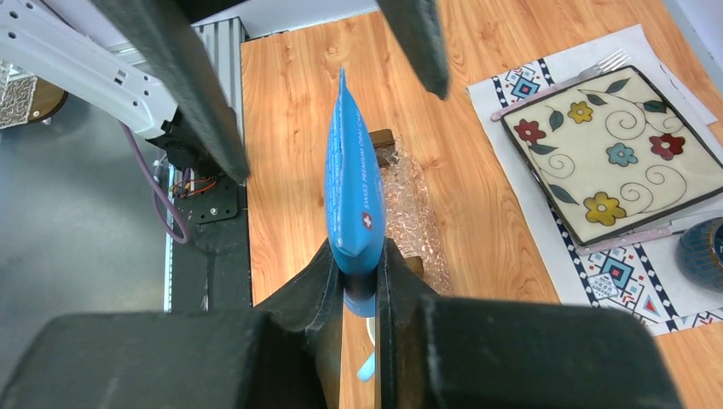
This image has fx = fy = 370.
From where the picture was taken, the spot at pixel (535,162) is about 49.9 cm away.
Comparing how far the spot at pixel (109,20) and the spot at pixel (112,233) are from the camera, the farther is the spot at pixel (112,233).
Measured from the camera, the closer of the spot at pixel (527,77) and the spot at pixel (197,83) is the spot at pixel (197,83).
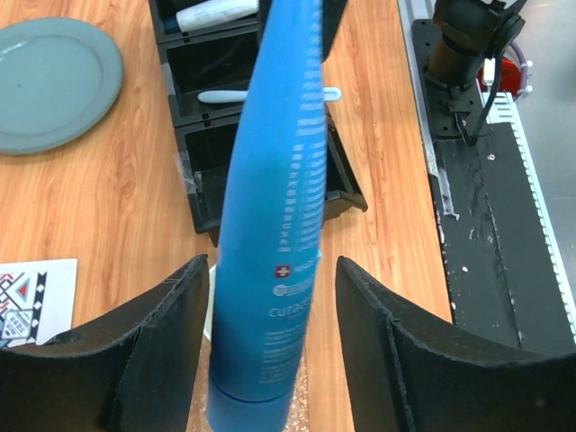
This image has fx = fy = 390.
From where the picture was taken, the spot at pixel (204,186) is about 45.4 cm away.
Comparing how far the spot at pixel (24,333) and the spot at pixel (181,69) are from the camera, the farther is the spot at pixel (181,69).
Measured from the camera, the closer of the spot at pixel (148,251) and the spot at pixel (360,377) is the spot at pixel (360,377).
